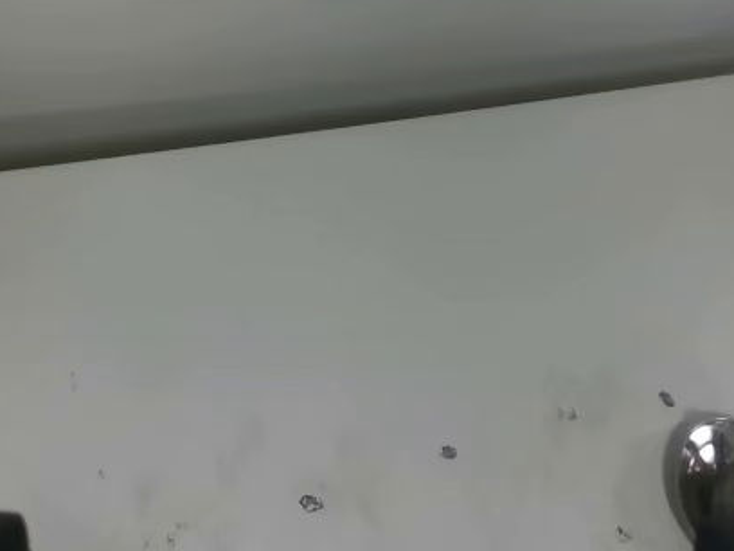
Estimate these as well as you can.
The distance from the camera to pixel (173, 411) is 0.523 m.
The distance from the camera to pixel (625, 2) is 0.757 m.
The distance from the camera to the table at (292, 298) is 0.578 m.
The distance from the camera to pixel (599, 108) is 0.739 m.
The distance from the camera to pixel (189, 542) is 0.500 m.
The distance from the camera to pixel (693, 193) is 0.738 m.
